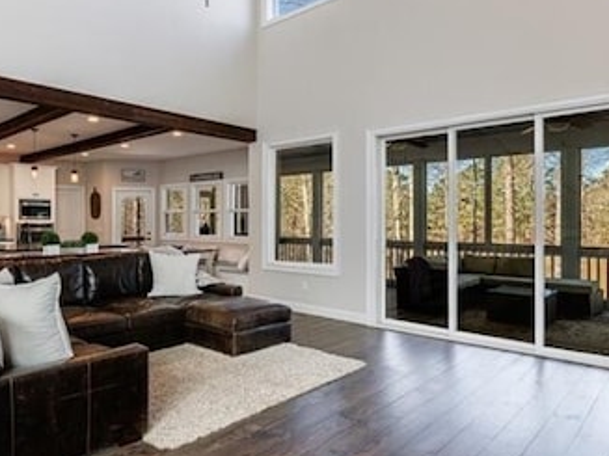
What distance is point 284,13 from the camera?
6935mm

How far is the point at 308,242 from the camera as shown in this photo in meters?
6.77

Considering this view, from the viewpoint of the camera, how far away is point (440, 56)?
5390mm

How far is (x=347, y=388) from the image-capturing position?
3.71m

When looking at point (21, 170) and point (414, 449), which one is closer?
point (414, 449)

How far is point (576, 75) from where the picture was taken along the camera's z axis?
4.61 metres

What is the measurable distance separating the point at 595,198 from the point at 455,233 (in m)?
1.28

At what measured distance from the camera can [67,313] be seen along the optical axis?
162 inches

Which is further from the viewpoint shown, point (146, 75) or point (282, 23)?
point (282, 23)

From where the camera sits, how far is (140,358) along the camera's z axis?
2.69 metres

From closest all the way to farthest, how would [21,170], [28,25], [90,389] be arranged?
[90,389] < [28,25] < [21,170]

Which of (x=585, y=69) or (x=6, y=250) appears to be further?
(x=6, y=250)

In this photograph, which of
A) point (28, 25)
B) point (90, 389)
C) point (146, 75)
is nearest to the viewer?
point (90, 389)

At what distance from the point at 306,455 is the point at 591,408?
2101 mm

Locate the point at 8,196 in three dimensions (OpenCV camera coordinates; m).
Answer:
(-5.60, -0.60, 8.55)

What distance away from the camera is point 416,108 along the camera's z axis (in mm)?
5576

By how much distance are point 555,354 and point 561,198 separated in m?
1.44

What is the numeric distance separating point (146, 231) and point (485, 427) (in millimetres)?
8558

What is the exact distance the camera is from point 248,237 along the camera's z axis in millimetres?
8013

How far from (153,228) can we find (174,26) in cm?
532

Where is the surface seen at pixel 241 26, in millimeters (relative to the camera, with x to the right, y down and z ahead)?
(-950, -2895, 6874)

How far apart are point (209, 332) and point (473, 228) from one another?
294 centimetres

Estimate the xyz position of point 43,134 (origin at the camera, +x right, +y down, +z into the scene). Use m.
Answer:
(-3.98, -1.41, 6.94)
